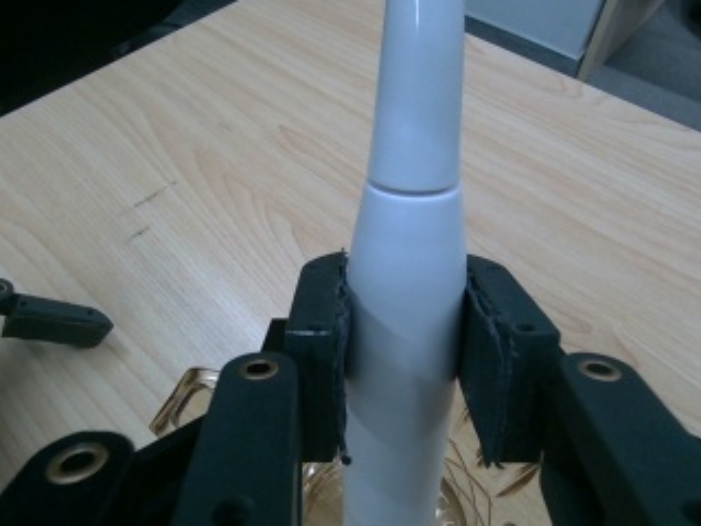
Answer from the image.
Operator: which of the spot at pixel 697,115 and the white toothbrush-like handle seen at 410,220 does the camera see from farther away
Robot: The spot at pixel 697,115.
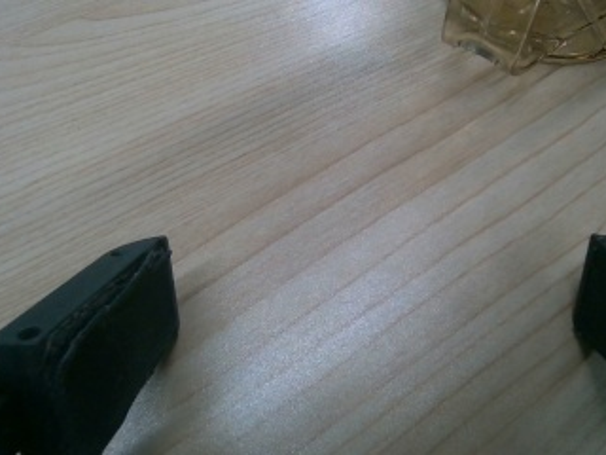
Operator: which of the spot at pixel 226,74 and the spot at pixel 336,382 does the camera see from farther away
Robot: The spot at pixel 226,74.
